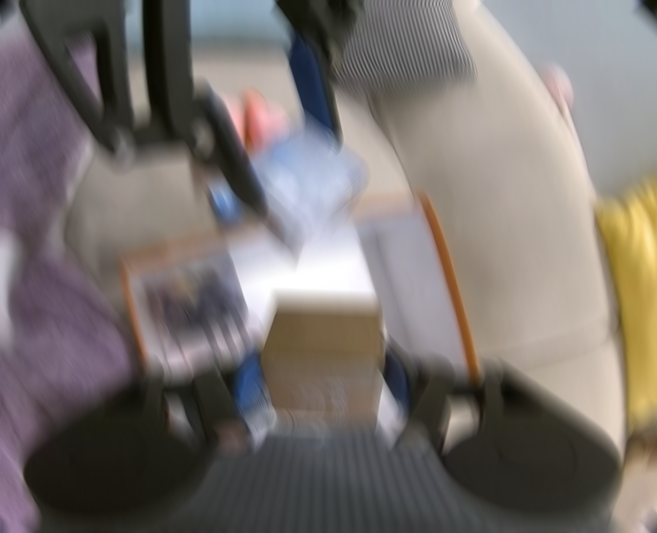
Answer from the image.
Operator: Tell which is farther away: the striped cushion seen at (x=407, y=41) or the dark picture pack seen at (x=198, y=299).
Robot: The striped cushion
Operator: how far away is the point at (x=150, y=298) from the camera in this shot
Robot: 9.2 inches
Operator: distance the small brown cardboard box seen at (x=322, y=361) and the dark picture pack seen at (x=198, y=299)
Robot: 7.2 inches
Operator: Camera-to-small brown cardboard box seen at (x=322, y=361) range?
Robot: 4.5 inches
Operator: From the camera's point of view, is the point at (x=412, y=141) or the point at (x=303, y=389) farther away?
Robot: The point at (x=412, y=141)
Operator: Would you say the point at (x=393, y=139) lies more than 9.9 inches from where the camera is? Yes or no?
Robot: Yes
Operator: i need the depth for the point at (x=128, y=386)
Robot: 2.8 inches
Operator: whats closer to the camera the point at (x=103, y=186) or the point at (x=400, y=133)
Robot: The point at (x=103, y=186)
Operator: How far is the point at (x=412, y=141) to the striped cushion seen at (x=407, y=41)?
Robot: 6.6 inches
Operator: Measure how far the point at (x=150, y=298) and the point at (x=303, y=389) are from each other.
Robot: 7.3 inches
